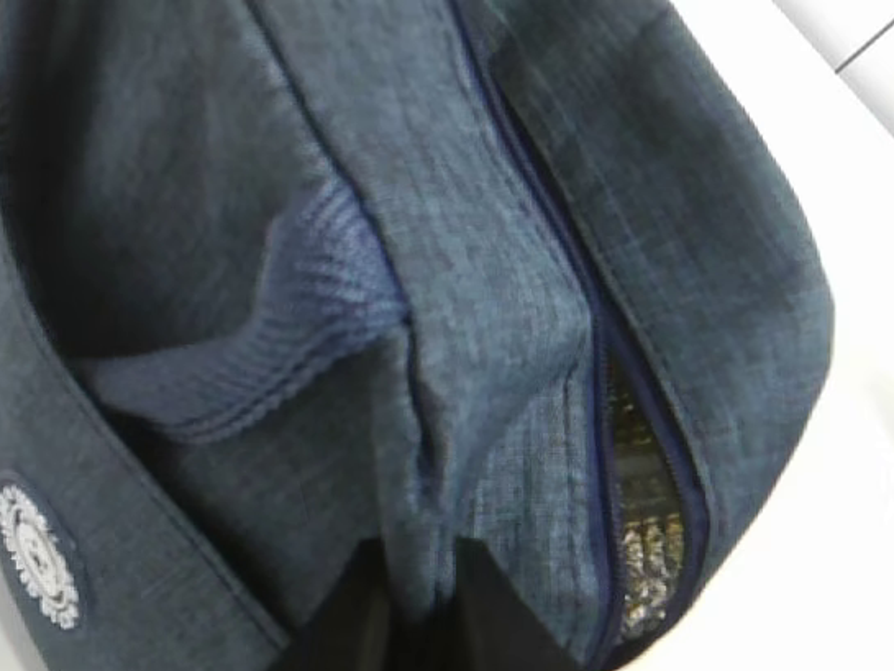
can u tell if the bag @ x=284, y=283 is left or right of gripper With the gripper as reference, the bag @ x=284, y=283 sits to the left.
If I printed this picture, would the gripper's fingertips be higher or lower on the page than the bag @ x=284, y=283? In the picture, the gripper's fingertips appear lower than the bag @ x=284, y=283.
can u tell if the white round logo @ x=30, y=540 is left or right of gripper With the gripper as reference, the white round logo @ x=30, y=540 sits to the left.
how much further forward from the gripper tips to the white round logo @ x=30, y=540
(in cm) Depth-wise, along the approach, the white round logo @ x=30, y=540 lies in front of the fingers by 4.5cm.
